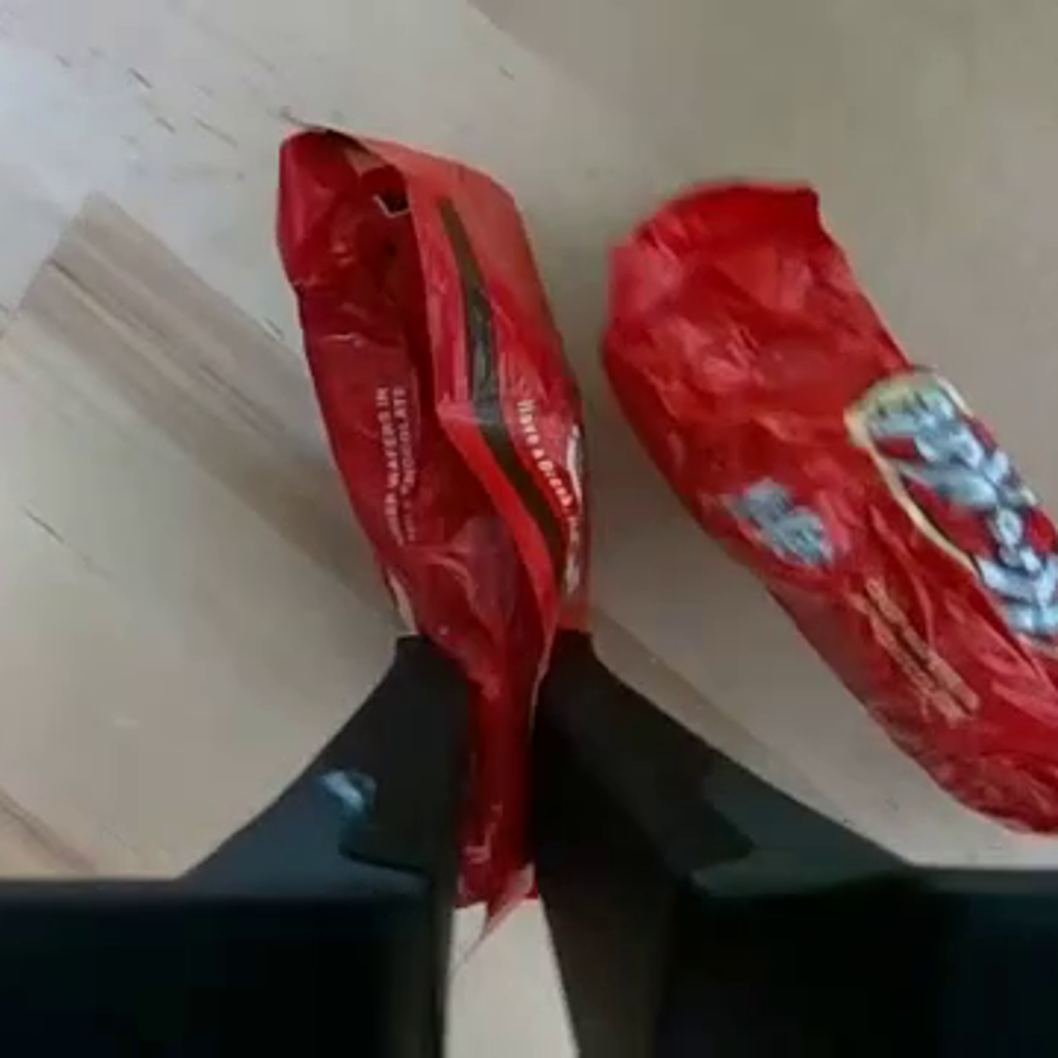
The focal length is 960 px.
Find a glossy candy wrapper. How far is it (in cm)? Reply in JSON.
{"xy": [836, 465], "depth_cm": 9.3}
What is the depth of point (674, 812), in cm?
6.7
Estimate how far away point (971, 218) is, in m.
0.105
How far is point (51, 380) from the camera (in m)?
0.125
